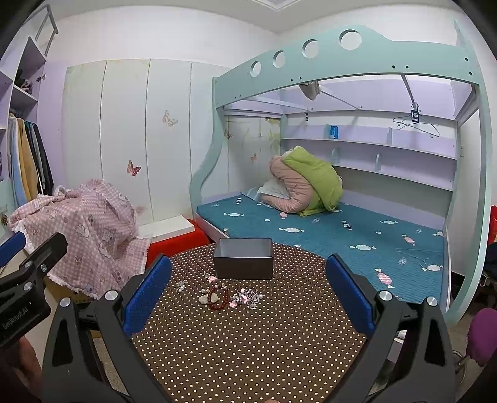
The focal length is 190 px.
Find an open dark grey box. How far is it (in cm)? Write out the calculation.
Position in the image: (243, 259)
Opposite edges: (212, 258), (273, 259)
Apparent span = √((273 − 212)² + (259 − 258)²) = 61 px
Real span ≈ 14.3 cm
Depth = focal length × real span / apparent span = 190 × 14.3 / 61 = 44.5 cm
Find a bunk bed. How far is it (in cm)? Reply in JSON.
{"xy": [341, 235], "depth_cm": 117.5}
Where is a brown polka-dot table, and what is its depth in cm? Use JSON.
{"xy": [248, 347], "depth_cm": 26.3}
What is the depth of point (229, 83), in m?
1.355
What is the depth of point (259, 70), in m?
1.130
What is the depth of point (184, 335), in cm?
28.0
